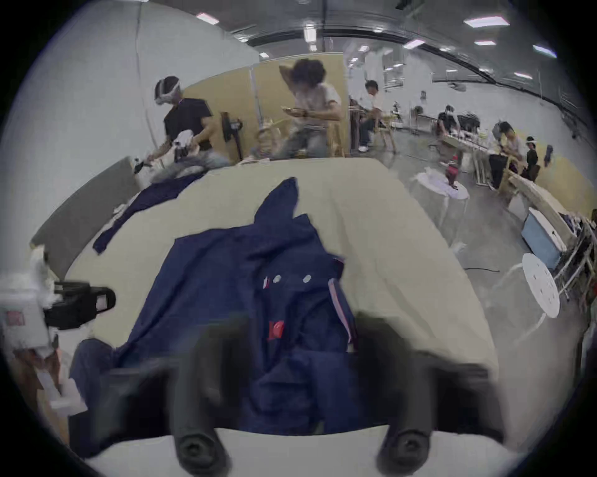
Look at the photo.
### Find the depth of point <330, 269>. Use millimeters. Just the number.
337

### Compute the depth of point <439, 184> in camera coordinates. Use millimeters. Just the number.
683

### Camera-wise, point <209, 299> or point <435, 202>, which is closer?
point <209, 299>

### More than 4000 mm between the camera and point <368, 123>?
No.

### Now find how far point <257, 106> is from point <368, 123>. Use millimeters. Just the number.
1929

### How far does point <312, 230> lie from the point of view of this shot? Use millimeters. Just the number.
426

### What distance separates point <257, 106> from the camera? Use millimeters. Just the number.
1598

